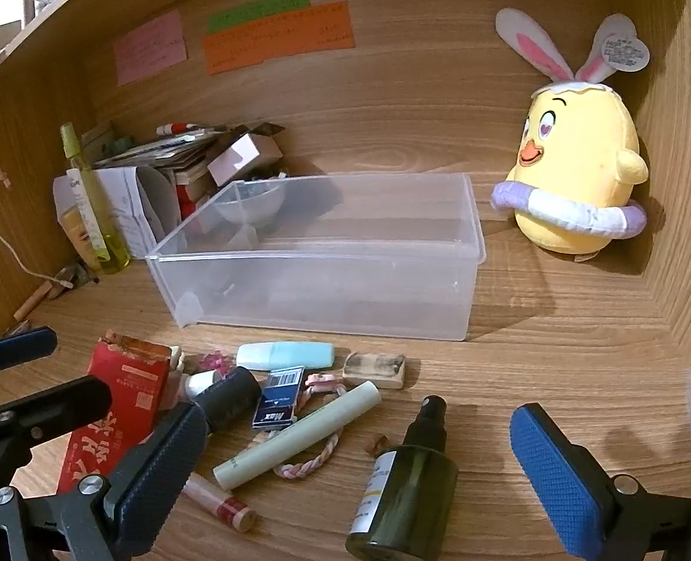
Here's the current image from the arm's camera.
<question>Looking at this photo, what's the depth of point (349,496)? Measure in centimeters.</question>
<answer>17.0 cm</answer>
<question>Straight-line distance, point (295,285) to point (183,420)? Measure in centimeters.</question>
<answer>17.3 cm</answer>
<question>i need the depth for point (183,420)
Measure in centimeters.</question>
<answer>8.9 cm</answer>
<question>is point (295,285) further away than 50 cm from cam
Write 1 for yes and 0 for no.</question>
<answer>0</answer>
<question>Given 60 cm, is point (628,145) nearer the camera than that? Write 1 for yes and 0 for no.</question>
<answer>1</answer>
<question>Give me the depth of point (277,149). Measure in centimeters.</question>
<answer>46.7 cm</answer>
